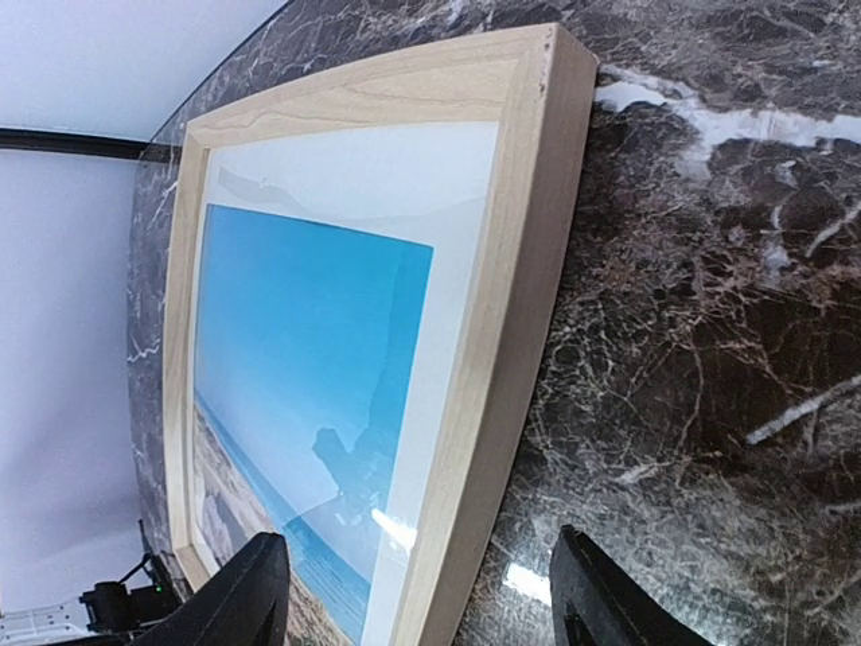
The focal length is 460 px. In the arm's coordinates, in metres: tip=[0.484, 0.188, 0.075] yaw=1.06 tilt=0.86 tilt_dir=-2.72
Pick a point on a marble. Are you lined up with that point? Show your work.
Marble: pixel (692, 436)
Where the gripper would land, going straight down: (546, 490)
Error right in the picture ≈ 0.046 m
Error up in the picture ≈ 0.022 m
Picture right, in the arm's axes = (cos(yaw), sin(yaw)) = (cos(1.06), sin(1.06)) = (0.489, 0.872)
Picture up, in the arm's axes = (-sin(yaw), cos(yaw)) = (-0.872, 0.489)
Move = error right × picture right + error up × picture up = 0.046 × (0.489, 0.872) + 0.022 × (-0.872, 0.489) = (0.003, 0.051) m
New position = tip + move = (0.484, 0.188) + (0.003, 0.051) = (0.487, 0.239) m
Distance to move = √(0.003² + 0.051²) = 0.051 m
Lined up (within 0.02 m)? 0.051 ≥ 0.02, so no
